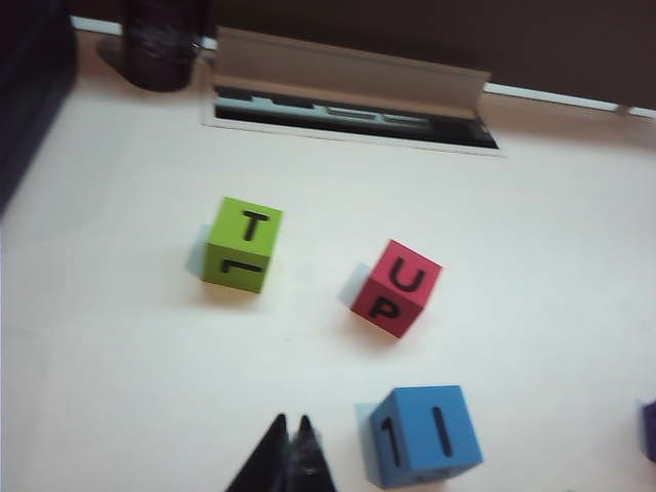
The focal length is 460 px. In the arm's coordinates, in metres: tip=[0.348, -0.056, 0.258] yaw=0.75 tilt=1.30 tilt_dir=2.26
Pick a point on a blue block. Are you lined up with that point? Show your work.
Blue block: at (422, 436)
Going straight down, the gripper lands: below the image
Offset right in the image: about 0.103 m
Offset up in the image: about 0.084 m
Image right, in the arm's axes = (cos(yaw), sin(yaw)) = (cos(0.75), sin(0.75)) = (0.732, 0.682)
Image up, in the arm's axes = (-sin(yaw), cos(yaw)) = (-0.682, 0.732)
Move = offset right * image right + offset up * image up = 0.103 * (0.732, 0.682) + 0.084 * (-0.682, 0.732) = (0.018, 0.132) m
Goal = tip + move = (0.348, -0.056) + (0.018, 0.132) = (0.366, 0.076) m
Distance to move = sqrt(0.018^2 + 0.132^2) = 0.133 m
Lined up (within 0.02 m)? 0.133 >= 0.02, so no
